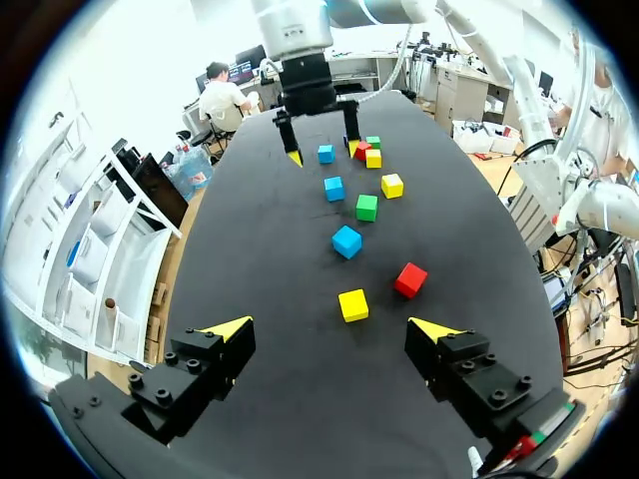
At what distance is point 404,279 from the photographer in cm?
24.9

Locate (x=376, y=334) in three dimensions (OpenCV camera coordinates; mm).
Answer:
(60, 114, 244)

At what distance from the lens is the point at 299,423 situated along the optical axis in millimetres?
189

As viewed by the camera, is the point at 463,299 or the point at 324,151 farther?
the point at 324,151

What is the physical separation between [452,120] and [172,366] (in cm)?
236.3

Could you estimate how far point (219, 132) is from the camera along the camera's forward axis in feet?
5.847

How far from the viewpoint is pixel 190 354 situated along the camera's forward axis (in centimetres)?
6.5

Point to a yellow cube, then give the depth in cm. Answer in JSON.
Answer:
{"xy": [352, 303], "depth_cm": 24.3}

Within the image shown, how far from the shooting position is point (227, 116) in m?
1.518

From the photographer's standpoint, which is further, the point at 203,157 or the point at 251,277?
the point at 203,157

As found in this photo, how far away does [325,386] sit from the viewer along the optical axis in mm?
216

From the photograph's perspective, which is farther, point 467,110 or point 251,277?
point 467,110

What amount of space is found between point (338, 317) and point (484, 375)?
0.743 feet

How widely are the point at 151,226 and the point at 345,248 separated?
6.646 ft

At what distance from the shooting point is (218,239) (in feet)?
1.238

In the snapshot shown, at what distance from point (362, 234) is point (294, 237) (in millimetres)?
114

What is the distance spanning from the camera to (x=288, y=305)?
0.931 ft

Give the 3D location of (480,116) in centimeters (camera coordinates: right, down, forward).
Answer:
(156.6, -132.8, 144.1)
